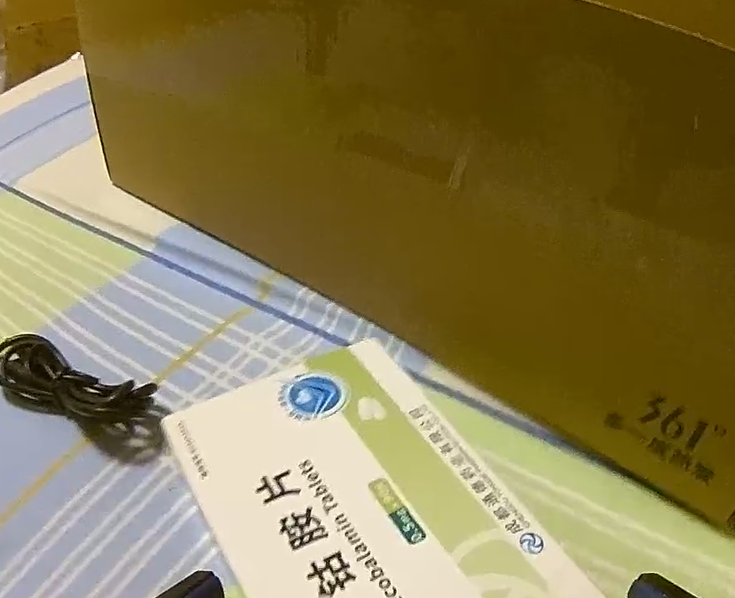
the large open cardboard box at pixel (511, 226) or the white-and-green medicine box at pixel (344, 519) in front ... The white-and-green medicine box.
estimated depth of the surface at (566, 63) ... 12.7 centimetres.
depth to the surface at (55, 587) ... 14.8 centimetres.
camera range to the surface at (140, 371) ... 21.6 centimetres.
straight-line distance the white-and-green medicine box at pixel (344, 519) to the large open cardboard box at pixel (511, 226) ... 8.6 centimetres.
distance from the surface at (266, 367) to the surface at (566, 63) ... 14.1 centimetres.
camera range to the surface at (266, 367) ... 21.6 centimetres.
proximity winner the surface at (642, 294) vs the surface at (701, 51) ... The surface at (701, 51).
